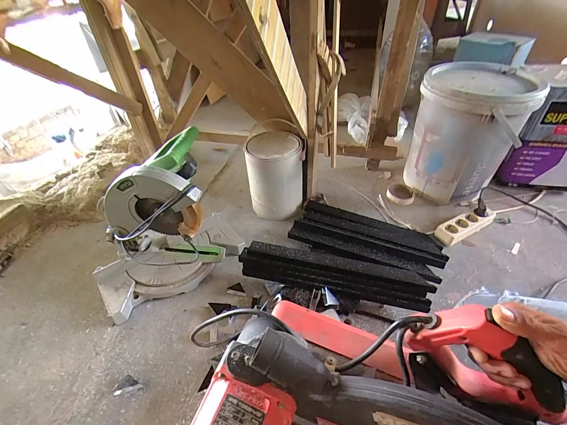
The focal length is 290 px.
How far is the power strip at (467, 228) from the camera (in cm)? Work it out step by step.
Opposite edges: (438, 239), (495, 211)
True span ≈ 18.9 cm
Span in the image = √((495 - 438)² + (239 - 211)²) = 64 px
Distance = focal length · true span / span in the image = 290 · 18.9 / 64 = 85.6 cm
